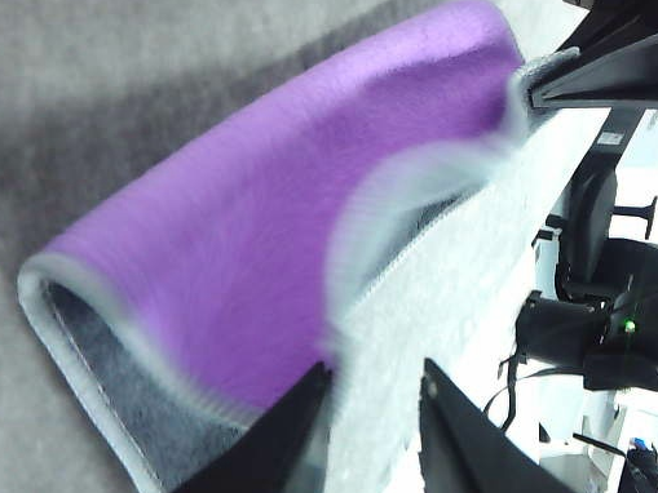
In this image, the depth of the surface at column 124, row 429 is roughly 17.8 cm.
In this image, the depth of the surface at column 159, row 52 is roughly 17.0 cm.
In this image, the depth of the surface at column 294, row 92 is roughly 21.1 cm.
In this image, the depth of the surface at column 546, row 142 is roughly 51.5 cm.
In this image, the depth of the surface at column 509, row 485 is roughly 7.7 cm.
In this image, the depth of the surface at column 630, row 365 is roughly 47.9 cm.
